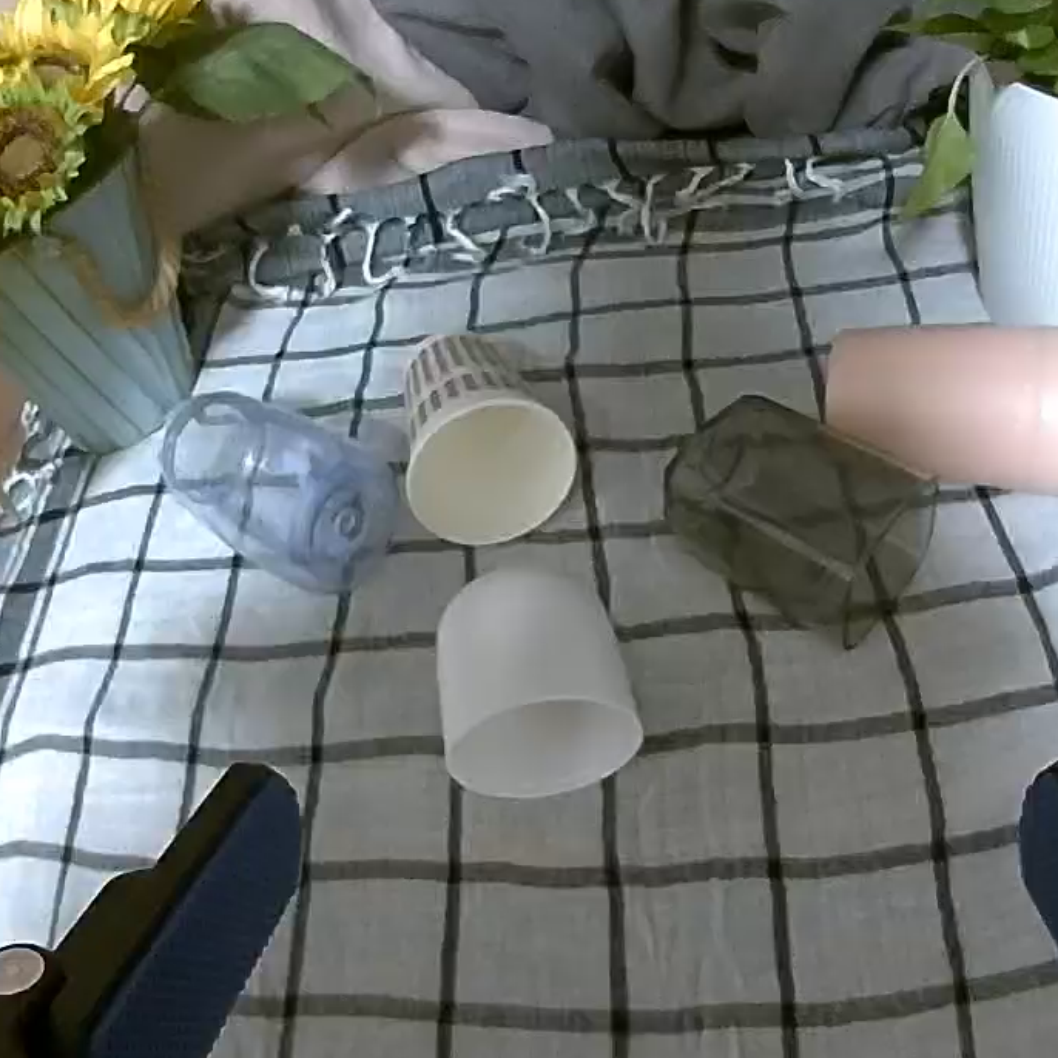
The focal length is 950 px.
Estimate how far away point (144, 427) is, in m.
0.51
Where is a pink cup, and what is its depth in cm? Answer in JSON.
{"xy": [952, 403], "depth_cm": 37.4}
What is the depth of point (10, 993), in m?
0.06
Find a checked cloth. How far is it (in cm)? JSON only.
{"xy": [645, 990], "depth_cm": 28.8}
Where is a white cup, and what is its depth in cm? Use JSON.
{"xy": [531, 682], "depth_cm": 30.4}
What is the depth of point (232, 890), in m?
0.09
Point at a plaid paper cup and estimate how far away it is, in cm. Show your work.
Location: (481, 440)
Edge pixels: (409, 440), (573, 437)
Size in pixels = √((573 − 409)² + (440 − 437)²) = 164 px
Physical size ≈ 7.0 cm
Distance = focal length × physical size ÷ size in pixels = 950 × 7.0 ÷ 164 = 40.5 cm
